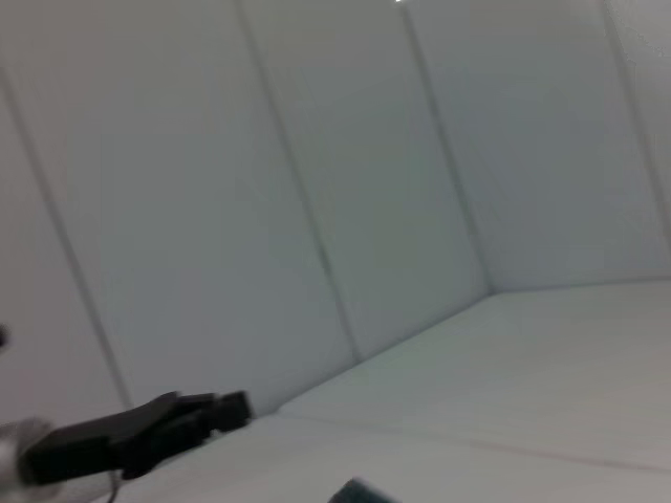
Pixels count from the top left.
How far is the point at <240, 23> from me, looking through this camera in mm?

1026mm

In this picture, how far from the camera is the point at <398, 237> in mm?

1167mm

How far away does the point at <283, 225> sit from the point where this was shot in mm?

1032mm

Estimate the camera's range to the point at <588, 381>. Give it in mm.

713mm

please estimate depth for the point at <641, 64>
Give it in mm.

937mm

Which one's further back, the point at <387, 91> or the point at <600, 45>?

The point at <387, 91>

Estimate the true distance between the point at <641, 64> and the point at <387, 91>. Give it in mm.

432mm

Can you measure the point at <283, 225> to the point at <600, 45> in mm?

560mm

